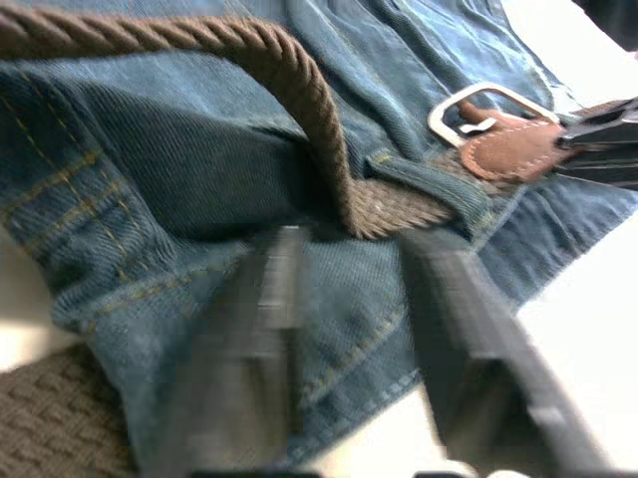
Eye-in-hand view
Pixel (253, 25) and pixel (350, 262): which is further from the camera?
I think pixel (350, 262).
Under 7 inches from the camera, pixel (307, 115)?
yes
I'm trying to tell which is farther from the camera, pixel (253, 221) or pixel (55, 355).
Pixel (253, 221), by depth.
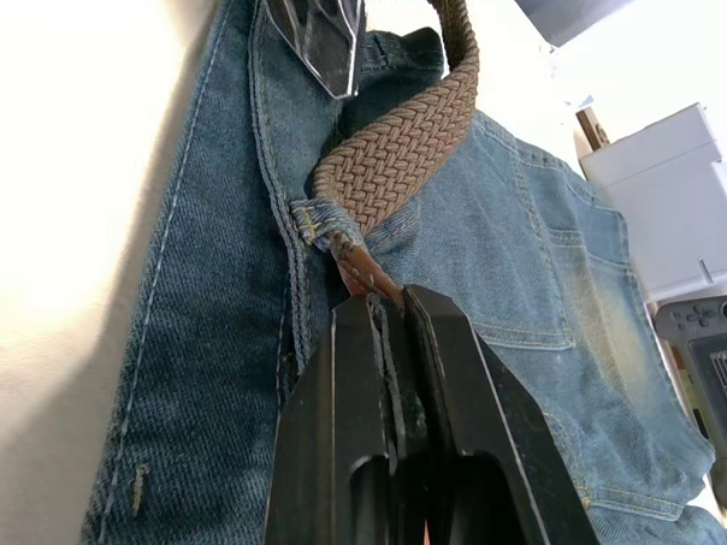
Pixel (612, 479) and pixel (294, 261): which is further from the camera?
I think pixel (612, 479).
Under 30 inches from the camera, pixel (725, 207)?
yes
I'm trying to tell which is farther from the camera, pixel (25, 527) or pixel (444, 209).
Pixel (444, 209), by depth.
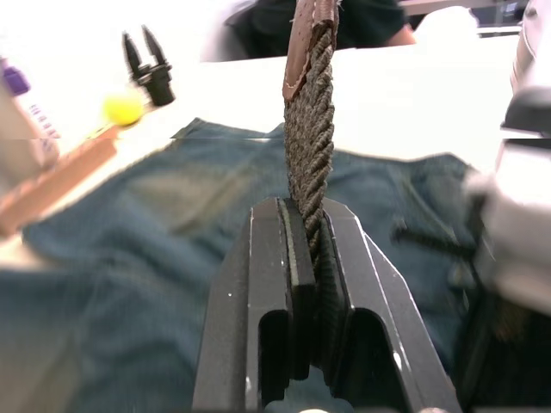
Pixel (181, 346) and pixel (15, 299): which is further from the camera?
I think pixel (15, 299).
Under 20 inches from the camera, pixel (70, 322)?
yes
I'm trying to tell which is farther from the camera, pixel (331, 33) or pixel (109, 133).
Pixel (109, 133), by depth.
